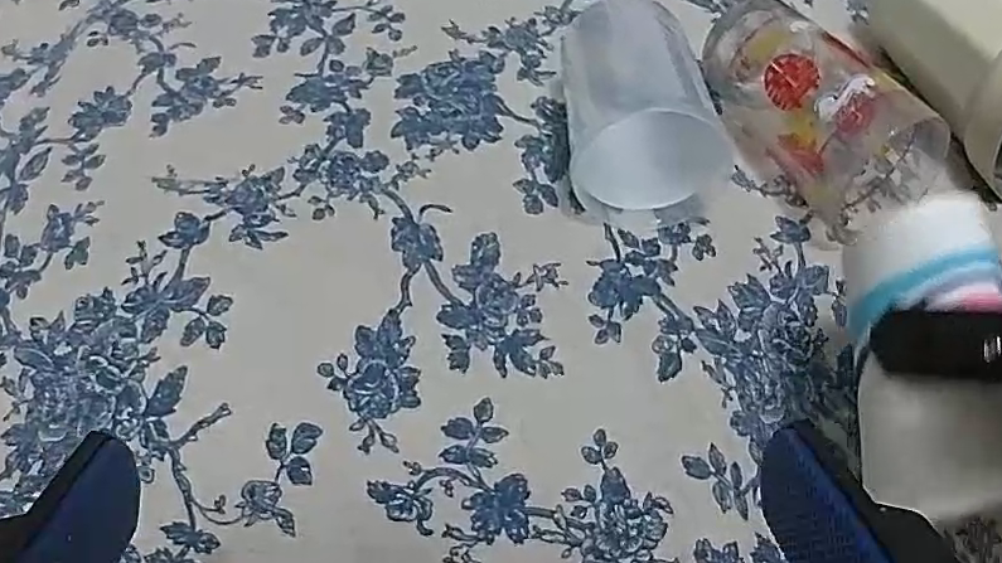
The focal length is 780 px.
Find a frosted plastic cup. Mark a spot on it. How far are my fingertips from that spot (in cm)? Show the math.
Where the fingertips would meet: pixel (451, 417), depth ≈ 13.1 cm
Frosted plastic cup: pixel (645, 135), depth ≈ 27.2 cm
Ahead = object depth - fingertip depth = 27.2 - 13.1 = 14.1 cm
Right of the fingertips ≈ 7.0 cm
Down from the fingertips ≈ -6.4 cm
Total distance = √(ahead² + right² + down²) = √(14.1² + 7.0² + (-6.4)²) = 17.0 cm
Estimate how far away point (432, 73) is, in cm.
34.5
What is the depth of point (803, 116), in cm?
27.7
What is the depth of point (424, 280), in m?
0.265
